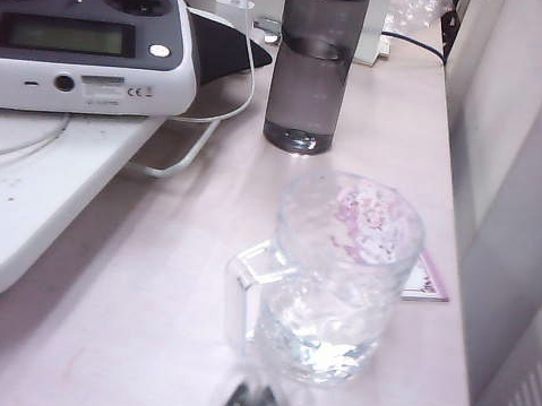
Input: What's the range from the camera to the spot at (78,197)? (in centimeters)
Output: 30.8 cm
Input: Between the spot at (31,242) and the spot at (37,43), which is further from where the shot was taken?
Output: The spot at (37,43)
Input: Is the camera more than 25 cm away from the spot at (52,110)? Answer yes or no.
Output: Yes
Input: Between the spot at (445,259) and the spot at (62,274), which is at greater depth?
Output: The spot at (445,259)
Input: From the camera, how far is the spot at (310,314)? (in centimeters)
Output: 26.1 cm
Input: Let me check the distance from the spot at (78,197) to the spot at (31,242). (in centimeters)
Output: 4.5 cm
